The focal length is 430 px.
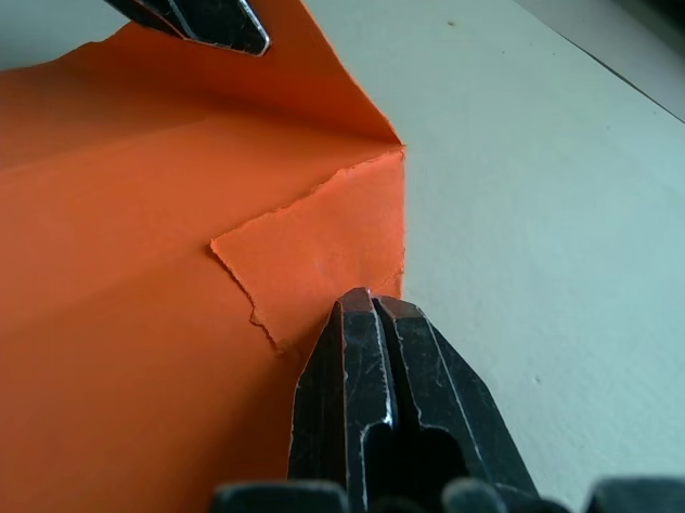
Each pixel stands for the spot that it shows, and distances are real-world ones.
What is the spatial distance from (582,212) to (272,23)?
0.119 meters

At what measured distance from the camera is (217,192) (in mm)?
108

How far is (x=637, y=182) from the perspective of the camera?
6.57 inches

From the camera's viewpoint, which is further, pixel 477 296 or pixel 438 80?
pixel 438 80

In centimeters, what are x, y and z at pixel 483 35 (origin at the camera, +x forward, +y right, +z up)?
(19.9, 6.7, 10.5)

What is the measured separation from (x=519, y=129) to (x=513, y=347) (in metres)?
0.095

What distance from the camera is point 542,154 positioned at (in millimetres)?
161

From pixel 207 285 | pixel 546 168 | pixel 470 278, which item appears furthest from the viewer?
pixel 546 168

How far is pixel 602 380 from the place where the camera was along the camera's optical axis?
0.114 meters

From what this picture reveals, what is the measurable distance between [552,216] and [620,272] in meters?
0.028

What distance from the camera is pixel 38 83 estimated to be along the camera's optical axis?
0.388ft

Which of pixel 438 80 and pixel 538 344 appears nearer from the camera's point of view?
pixel 538 344

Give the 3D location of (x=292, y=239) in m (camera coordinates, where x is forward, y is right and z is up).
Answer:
(0.107, -0.013, 0.004)

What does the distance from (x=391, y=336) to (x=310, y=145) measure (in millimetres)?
68

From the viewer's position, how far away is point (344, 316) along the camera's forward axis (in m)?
0.078

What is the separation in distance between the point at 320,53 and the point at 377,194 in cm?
4.1

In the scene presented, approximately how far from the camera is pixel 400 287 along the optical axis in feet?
0.372

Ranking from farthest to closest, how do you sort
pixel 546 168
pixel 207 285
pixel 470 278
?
pixel 546 168 > pixel 470 278 > pixel 207 285

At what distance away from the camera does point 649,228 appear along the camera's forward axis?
0.502 feet

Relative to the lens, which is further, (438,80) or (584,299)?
(438,80)

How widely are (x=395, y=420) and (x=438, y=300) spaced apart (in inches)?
2.39

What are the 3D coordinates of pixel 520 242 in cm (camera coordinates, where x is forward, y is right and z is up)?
(13.4, 5.6, 0.4)

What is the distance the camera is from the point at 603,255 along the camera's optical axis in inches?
5.48
